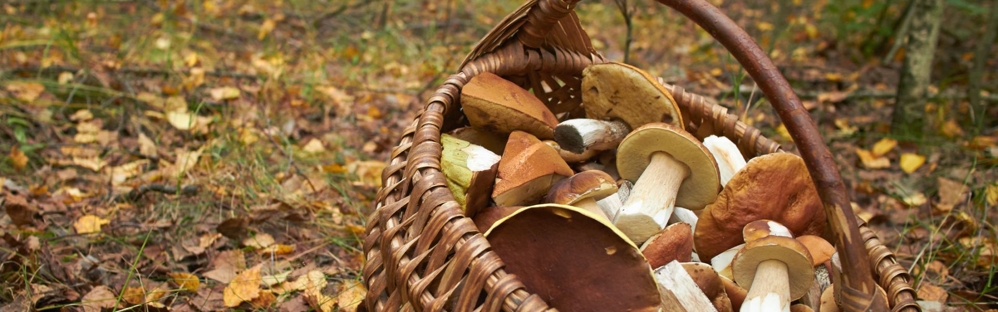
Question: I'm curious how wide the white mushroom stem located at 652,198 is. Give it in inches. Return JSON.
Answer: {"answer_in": 1.3}

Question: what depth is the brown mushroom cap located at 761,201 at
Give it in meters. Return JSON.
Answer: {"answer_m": 0.564}

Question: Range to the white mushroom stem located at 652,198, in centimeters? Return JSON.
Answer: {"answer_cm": 56.4}

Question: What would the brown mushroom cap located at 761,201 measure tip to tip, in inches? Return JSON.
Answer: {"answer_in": 3.9}

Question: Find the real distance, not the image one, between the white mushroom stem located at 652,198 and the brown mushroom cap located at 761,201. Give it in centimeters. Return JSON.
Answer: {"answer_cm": 8.3}

